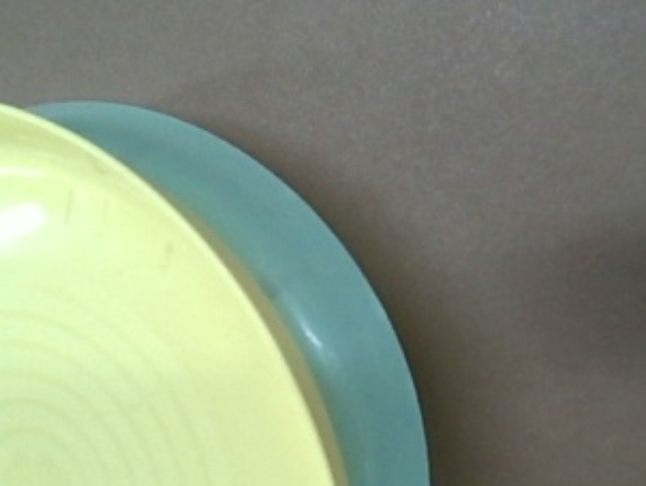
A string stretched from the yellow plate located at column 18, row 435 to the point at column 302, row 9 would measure twelve centimetres.
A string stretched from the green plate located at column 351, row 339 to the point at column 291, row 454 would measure three centimetres.
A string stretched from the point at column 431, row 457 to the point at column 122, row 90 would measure eleven centimetres.
